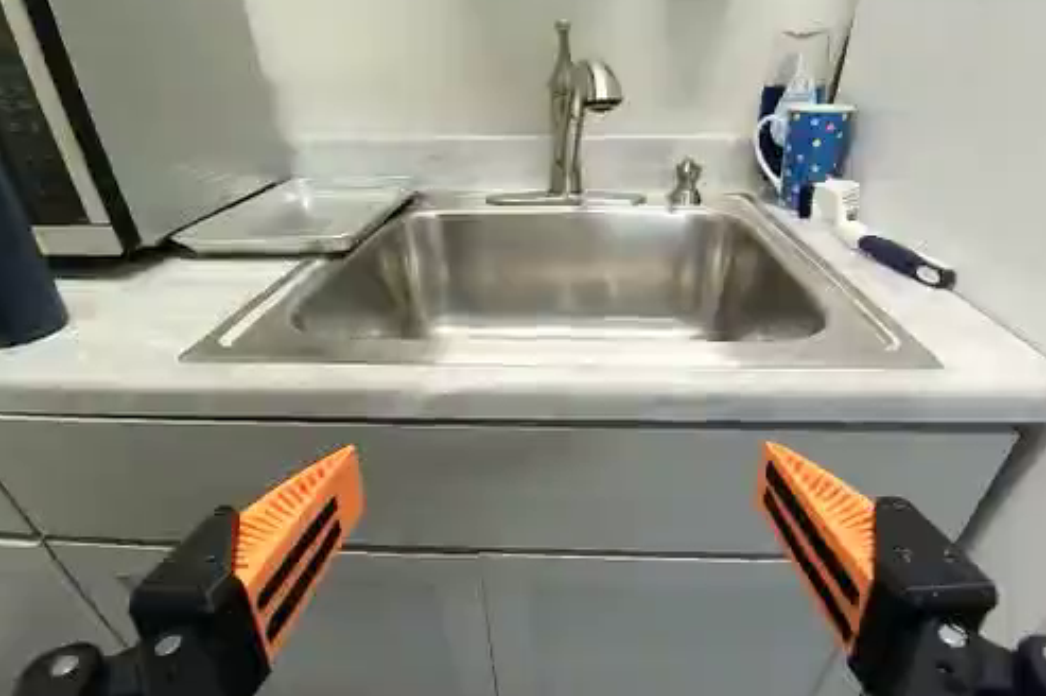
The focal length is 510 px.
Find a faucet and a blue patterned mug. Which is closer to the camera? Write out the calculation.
Faucet: at (582, 90), depth ≈ 58.3 cm
Blue patterned mug: at (817, 128), depth ≈ 70.5 cm
Comparison: 58.3 < 70.5
Closer to the camera: faucet
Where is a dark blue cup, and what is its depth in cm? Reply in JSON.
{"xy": [7, 281], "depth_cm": 42.8}
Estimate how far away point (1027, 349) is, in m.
0.42
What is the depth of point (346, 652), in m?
0.58
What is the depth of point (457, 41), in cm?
81.8
